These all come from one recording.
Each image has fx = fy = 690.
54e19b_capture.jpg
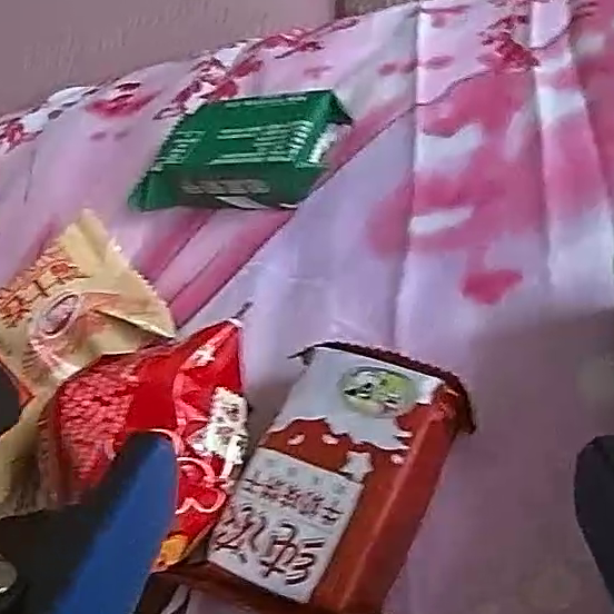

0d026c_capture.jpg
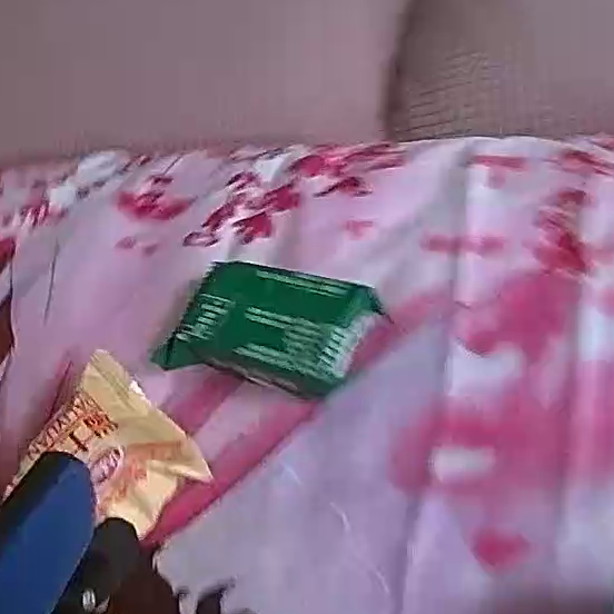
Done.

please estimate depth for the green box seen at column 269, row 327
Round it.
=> 24 cm
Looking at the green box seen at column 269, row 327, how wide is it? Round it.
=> 4 cm
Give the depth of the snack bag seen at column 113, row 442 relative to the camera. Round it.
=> 21 cm
